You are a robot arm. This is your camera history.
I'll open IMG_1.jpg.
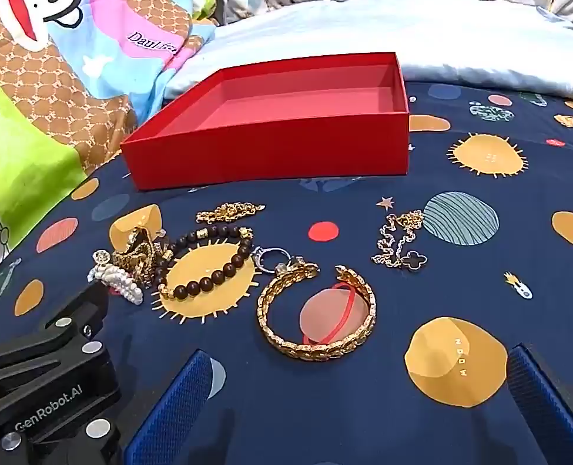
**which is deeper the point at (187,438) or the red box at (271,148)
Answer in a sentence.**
I'd go with the red box at (271,148).

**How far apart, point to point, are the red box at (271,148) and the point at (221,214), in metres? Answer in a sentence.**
My estimate is 0.060 m.

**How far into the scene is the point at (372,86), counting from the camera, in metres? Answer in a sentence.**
It's roughly 0.441 m from the lens.

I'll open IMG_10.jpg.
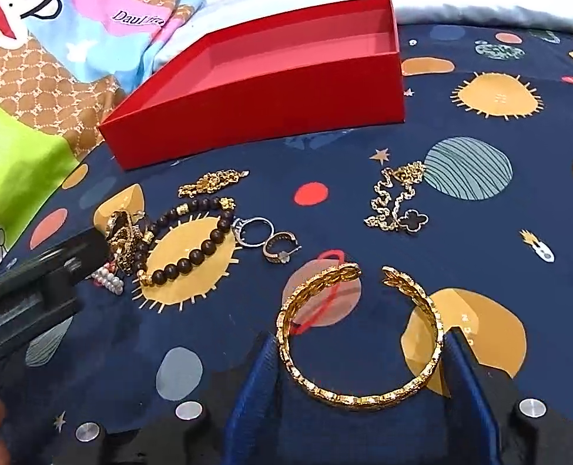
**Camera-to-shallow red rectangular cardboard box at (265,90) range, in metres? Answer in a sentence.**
That's 0.227 m.

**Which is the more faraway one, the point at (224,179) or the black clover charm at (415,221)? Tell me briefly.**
The point at (224,179), I'd say.

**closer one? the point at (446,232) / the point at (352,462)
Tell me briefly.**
Closer: the point at (352,462)

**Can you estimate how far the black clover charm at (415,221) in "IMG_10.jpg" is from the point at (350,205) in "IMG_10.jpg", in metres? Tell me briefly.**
0.037 m or so.

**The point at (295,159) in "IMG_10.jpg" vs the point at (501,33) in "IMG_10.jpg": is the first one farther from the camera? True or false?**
False

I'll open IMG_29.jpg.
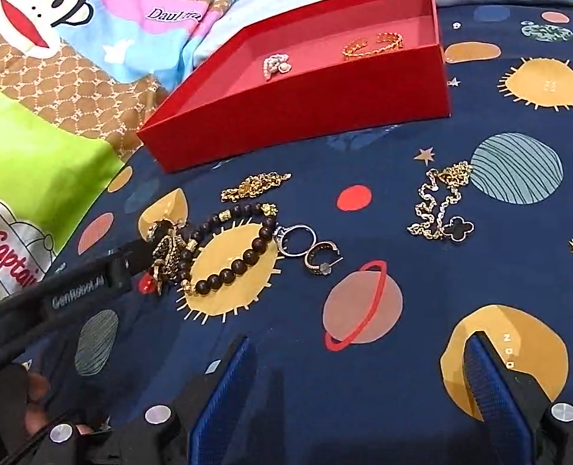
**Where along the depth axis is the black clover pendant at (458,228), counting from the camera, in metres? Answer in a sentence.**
The camera is 0.150 m from the black clover pendant at (458,228).

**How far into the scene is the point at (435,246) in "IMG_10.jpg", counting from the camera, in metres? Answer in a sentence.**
The camera is 0.151 m from the point at (435,246) in "IMG_10.jpg".

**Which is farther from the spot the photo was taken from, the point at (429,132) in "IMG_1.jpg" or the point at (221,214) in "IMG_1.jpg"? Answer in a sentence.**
The point at (429,132) in "IMG_1.jpg" is deeper.

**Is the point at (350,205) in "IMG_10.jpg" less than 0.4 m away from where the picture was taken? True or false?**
True

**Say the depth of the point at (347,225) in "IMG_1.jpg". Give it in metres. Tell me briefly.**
Approximately 0.229 m.

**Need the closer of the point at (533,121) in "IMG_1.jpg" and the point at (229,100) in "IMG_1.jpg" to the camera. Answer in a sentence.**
Pretty sure it's the point at (533,121) in "IMG_1.jpg".

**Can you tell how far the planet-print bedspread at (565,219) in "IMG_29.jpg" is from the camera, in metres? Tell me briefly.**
Approximately 0.126 m.

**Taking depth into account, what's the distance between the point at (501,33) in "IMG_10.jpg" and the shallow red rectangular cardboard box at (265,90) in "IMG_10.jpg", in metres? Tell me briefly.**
0.303 m

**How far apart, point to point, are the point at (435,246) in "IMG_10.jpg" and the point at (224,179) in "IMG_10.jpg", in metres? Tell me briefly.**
Around 0.142 m.

